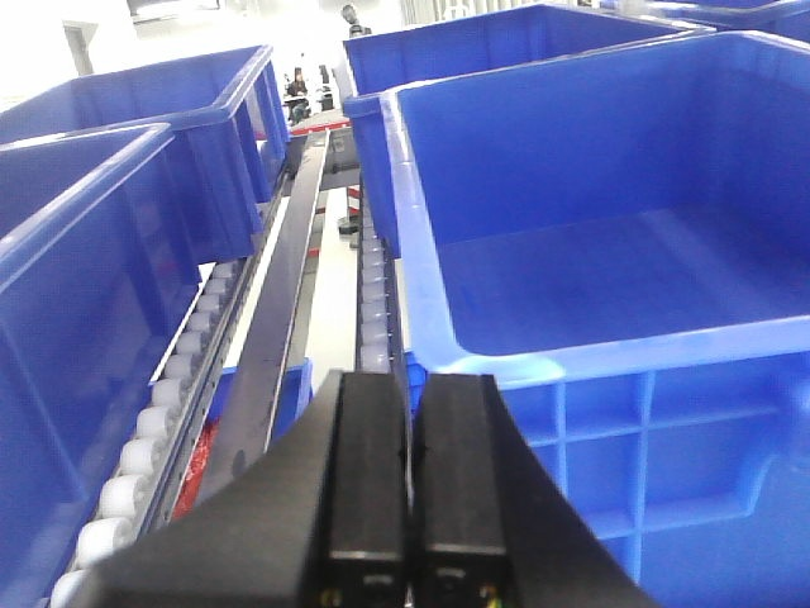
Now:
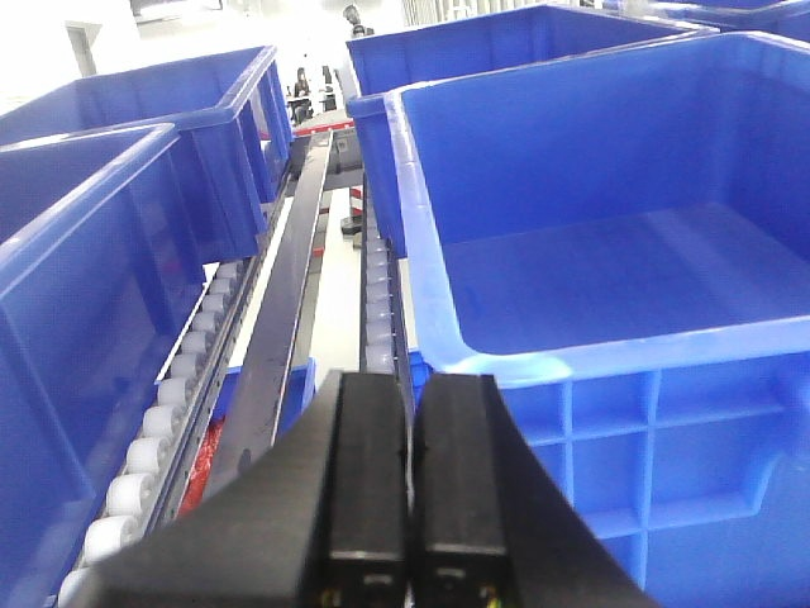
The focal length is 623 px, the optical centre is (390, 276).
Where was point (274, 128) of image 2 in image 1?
[270, 128]
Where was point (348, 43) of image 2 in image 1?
[345, 43]
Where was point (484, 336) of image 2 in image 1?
[478, 337]
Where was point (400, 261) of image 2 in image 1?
[396, 261]
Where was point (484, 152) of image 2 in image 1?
[480, 152]
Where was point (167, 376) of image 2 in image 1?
[162, 377]
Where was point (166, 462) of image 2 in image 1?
[160, 464]
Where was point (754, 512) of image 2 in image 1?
[749, 513]
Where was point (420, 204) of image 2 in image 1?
[415, 204]
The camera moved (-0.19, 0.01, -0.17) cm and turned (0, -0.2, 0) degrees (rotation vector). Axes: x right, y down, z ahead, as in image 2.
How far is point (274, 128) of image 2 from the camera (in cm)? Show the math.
Same point in image 1: (270, 128)
Lens distortion: small
Without the rotation = (270, 128) rotated by (0, 0.2, 0) degrees = (272, 128)
Shift in x = 272 − 274 = -2 px, too small to triangulate
Depth by eye ≈ 89.3 cm
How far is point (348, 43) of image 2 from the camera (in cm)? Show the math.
Same point in image 1: (345, 43)
Lens distortion: small
Without the rotation = (345, 43) rotated by (0, 0.2, 0) degrees = (347, 43)
Shift in x = 347 − 348 = -1 px, too small to triangulate
Depth by eye ≈ 100.3 cm
